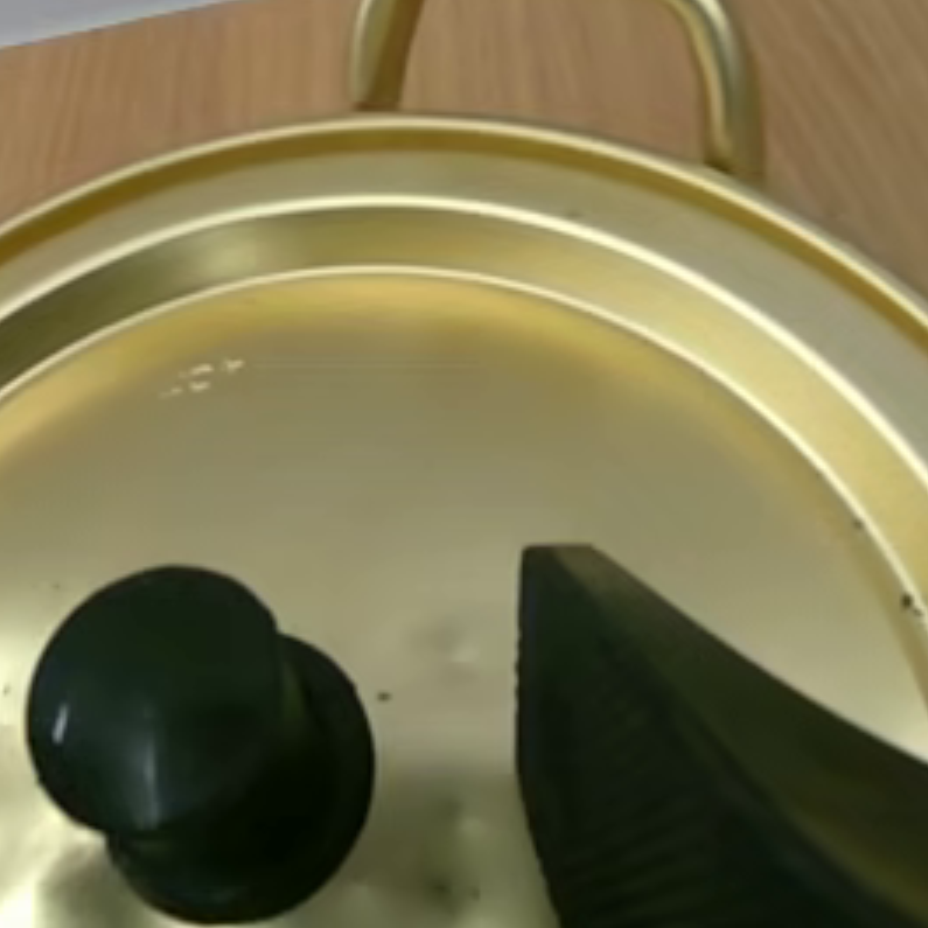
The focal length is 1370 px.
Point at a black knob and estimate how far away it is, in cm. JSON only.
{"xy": [197, 733], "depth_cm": 11.0}
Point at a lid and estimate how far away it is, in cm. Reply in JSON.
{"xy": [344, 358], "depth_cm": 16.5}
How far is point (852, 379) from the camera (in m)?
0.142
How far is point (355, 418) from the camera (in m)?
0.159
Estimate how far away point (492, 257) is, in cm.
16.6
